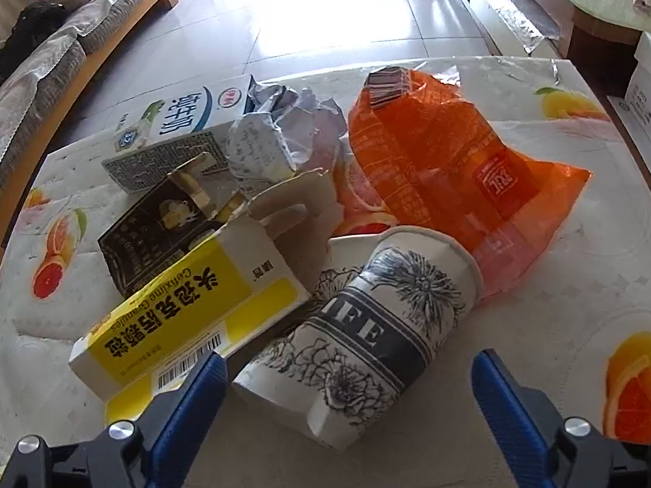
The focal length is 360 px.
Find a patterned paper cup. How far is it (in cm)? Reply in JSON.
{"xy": [346, 362], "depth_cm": 10.9}
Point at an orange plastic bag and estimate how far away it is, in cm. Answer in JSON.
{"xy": [428, 152], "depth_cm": 14.0}
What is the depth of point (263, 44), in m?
1.13
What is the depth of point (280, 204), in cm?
14.5
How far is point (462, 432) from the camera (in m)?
0.13
